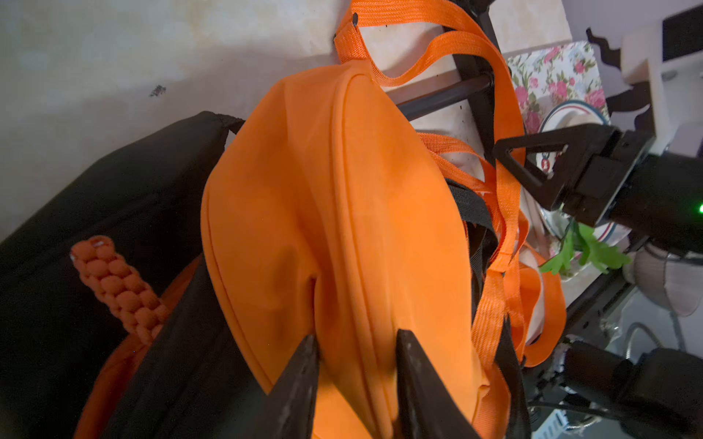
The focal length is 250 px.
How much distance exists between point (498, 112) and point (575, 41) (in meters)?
0.357

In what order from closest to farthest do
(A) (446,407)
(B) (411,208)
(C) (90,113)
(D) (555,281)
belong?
(A) (446,407)
(B) (411,208)
(C) (90,113)
(D) (555,281)

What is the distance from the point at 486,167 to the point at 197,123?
27.9cm

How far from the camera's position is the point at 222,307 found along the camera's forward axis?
9.5 centimetres

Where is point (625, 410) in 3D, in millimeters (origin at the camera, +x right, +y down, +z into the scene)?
(297, 206, 268)

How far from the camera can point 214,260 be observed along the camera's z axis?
0.097 meters

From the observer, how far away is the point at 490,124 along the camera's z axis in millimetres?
301

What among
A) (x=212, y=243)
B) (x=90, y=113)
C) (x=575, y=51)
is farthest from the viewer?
(x=575, y=51)

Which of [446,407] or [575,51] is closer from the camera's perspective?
[446,407]

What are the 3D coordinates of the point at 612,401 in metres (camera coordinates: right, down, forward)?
(0.297, 0.206, 0.282)

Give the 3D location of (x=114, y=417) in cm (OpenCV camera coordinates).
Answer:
(-7.7, 6.3, 7.9)

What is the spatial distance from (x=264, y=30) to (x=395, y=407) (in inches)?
10.81

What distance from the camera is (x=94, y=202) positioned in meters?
0.107

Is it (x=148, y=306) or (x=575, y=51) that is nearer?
(x=148, y=306)

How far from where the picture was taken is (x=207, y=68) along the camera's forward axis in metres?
0.207

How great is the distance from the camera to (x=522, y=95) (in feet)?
1.123

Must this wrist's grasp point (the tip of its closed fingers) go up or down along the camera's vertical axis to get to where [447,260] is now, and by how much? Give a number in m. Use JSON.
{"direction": "up", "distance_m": 0.024}

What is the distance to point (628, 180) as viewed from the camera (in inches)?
6.95

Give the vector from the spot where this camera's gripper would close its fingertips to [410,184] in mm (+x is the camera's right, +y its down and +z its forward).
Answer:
(28, -63, 28)

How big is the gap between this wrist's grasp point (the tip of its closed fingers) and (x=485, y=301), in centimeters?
21.1

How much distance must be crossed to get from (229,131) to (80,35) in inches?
6.08

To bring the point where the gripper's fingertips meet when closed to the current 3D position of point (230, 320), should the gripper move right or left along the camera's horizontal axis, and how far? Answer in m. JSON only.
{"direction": "left", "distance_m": 0.048}

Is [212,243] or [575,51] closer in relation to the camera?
[212,243]

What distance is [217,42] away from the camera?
210 mm

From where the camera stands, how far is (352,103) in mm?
93

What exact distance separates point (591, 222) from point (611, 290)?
0.345m

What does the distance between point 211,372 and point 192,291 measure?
2.9cm
